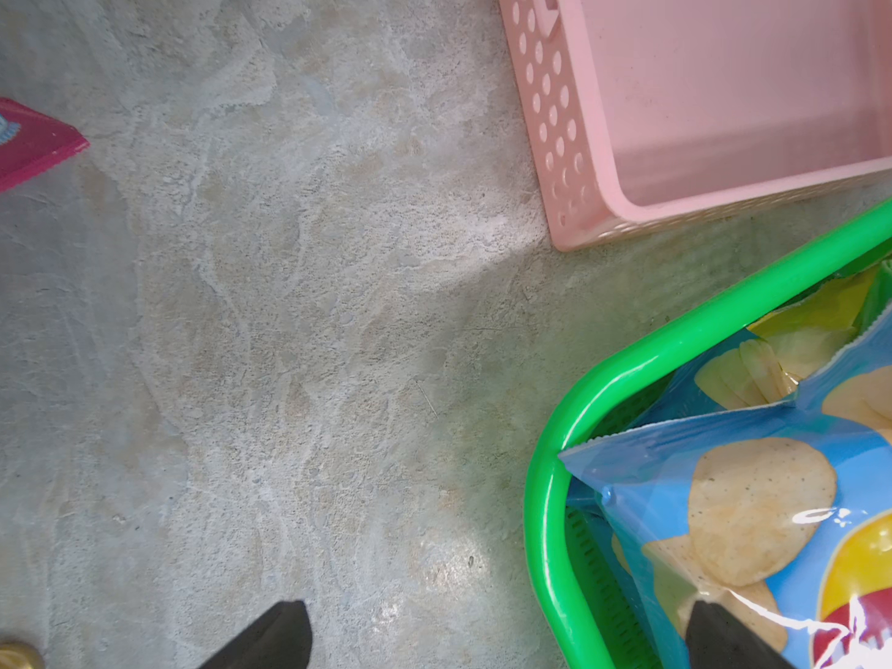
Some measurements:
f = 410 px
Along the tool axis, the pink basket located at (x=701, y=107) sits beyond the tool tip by 0.262 m.
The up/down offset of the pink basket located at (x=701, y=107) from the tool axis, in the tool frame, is 0.116 m up.
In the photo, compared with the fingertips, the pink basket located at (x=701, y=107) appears higher.
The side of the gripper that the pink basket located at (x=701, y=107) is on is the right.
